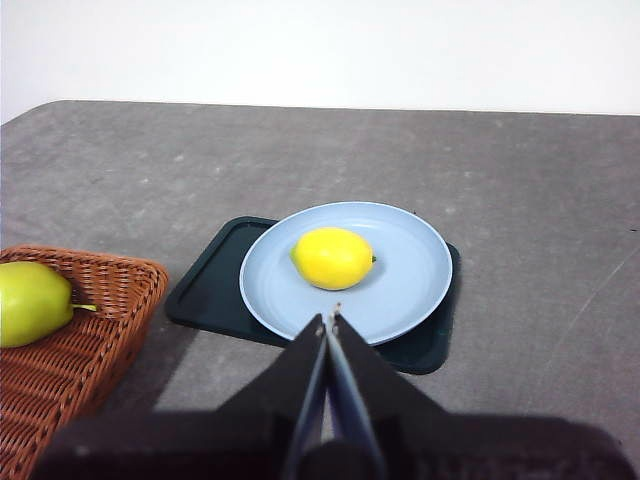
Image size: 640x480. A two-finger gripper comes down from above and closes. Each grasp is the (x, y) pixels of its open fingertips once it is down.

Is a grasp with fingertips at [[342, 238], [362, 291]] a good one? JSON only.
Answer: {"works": true}

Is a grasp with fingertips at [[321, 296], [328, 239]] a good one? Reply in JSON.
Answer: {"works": true}

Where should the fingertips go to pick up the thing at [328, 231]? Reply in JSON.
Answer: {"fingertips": [[288, 259], [381, 262]]}

